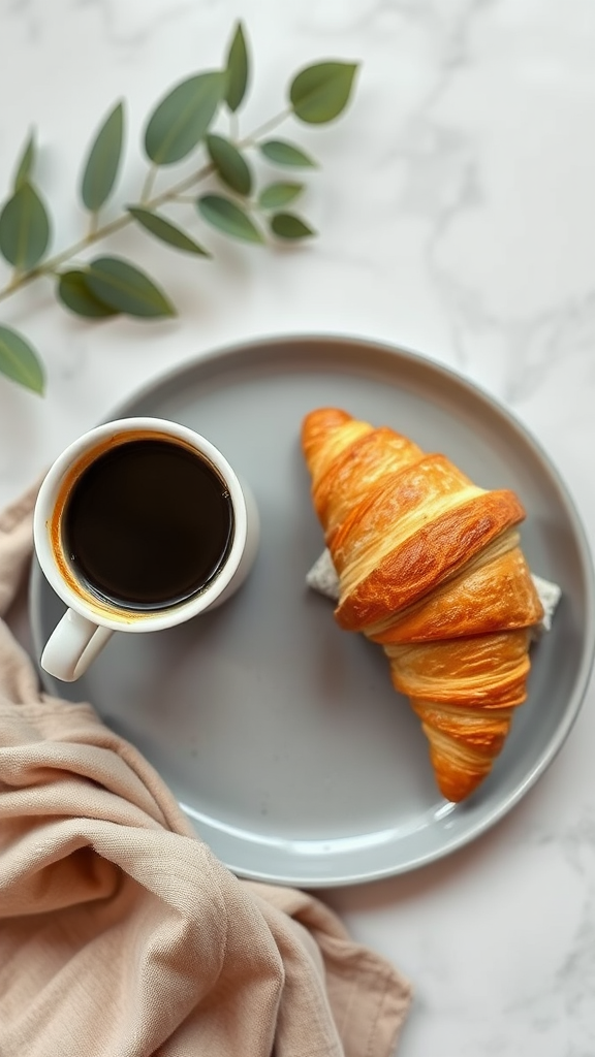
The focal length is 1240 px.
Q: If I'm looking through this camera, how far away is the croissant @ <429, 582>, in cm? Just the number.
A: 45.2
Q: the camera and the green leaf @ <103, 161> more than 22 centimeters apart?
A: yes
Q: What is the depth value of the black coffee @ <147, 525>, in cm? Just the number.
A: 48.0
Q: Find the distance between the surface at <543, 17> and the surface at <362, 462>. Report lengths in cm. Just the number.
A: 21.4
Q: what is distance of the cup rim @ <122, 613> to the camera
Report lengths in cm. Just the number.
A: 46.1
